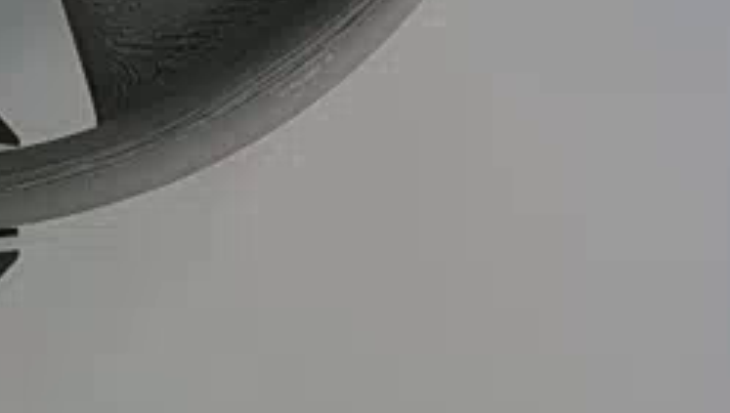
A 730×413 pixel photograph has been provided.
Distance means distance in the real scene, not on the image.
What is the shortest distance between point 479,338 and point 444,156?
8.2 cm

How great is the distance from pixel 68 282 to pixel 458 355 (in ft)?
0.57

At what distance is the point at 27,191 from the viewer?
10.6cm

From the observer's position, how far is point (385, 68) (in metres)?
0.28

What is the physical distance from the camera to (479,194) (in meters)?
0.29

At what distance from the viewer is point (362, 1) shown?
0.377ft

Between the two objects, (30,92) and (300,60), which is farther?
(30,92)

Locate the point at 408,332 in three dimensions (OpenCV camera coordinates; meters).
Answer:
(0.018, 0.055, 0.285)

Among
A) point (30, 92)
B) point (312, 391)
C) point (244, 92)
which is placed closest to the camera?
point (244, 92)

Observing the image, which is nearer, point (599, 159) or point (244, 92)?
point (244, 92)

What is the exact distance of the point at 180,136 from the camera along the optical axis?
11.0 centimetres

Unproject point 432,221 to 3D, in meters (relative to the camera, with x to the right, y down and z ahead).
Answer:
(0.028, 0.006, 0.284)

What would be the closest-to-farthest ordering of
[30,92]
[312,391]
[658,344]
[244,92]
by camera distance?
[244,92] → [30,92] → [312,391] → [658,344]

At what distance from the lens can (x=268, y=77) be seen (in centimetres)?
11.2

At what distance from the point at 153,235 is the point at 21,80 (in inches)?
3.41

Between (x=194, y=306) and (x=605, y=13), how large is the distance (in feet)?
0.72

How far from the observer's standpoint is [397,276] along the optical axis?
28.3cm

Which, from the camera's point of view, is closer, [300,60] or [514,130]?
[300,60]

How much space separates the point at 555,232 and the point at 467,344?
0.205 ft

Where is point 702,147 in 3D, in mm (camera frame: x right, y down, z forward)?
(147, -26, 302)

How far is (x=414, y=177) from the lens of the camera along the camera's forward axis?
0.28m

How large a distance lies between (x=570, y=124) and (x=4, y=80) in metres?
0.24

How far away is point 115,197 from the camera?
0.12 m
